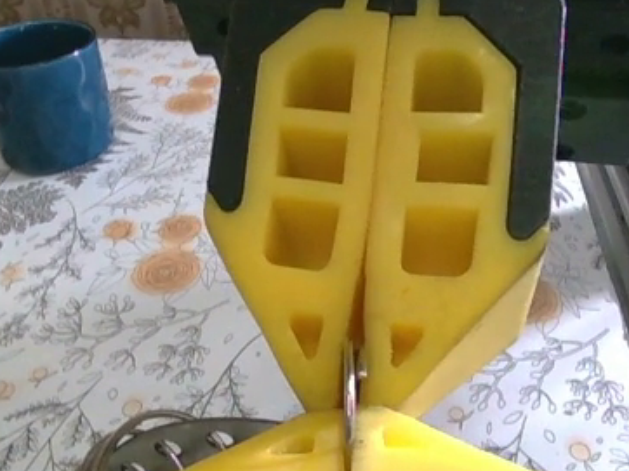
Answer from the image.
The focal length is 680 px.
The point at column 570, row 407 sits 0.313 m from the camera.
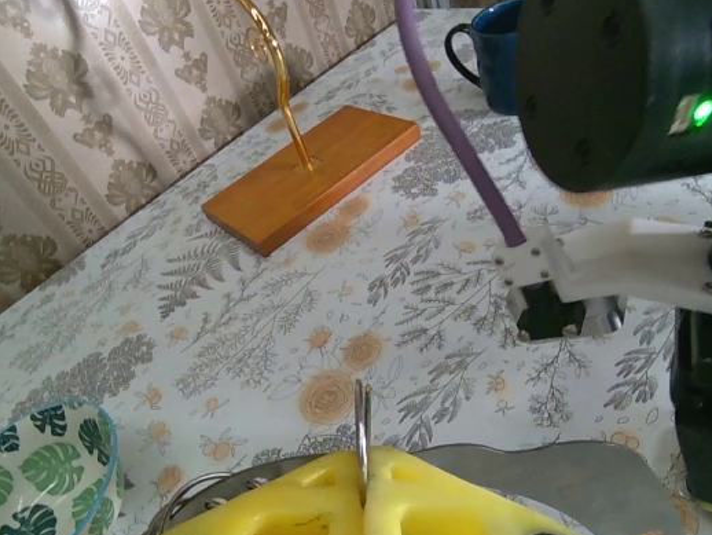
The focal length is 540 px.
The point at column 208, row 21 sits 0.648 m from the camera.
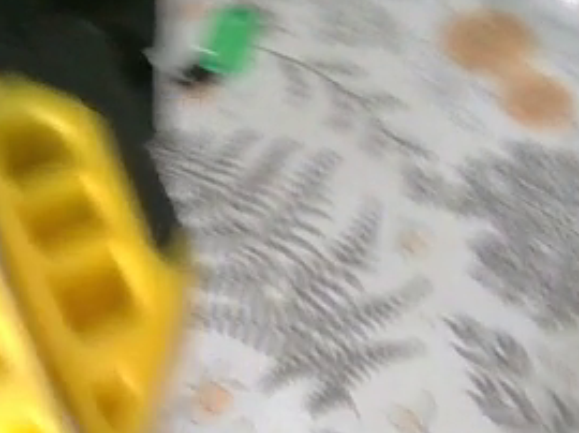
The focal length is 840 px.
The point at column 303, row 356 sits 0.317 m from the camera.
